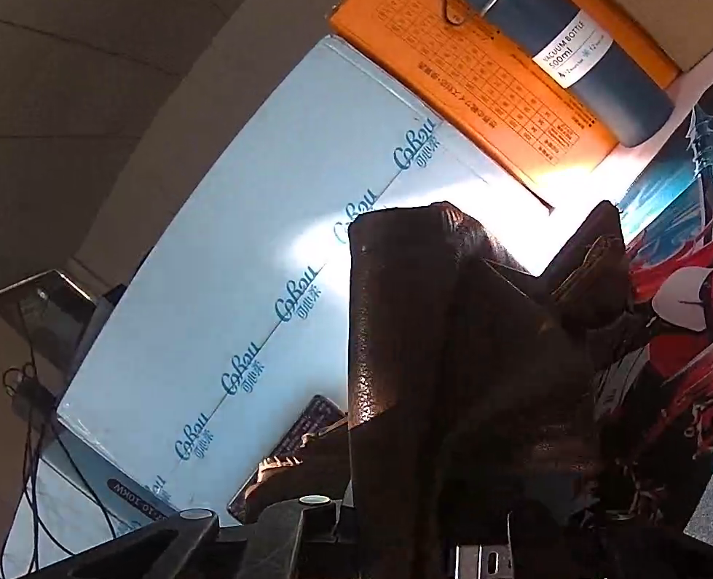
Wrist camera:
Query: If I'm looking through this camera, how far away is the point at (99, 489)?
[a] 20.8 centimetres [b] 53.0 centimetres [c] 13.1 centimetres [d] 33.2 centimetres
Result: b
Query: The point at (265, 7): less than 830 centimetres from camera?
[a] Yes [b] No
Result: a
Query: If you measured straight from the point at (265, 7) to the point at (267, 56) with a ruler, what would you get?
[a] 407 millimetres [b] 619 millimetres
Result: a
